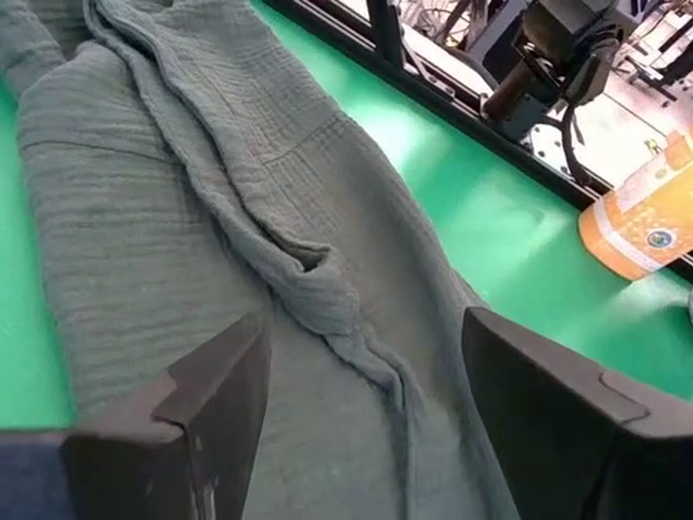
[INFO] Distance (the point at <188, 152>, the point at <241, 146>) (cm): 3.4
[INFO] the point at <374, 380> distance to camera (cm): 23.2
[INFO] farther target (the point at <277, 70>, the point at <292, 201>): point at <277, 70>
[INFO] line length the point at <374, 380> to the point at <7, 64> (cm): 23.7
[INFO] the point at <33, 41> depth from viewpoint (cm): 22.0
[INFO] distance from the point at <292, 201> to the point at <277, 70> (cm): 12.1
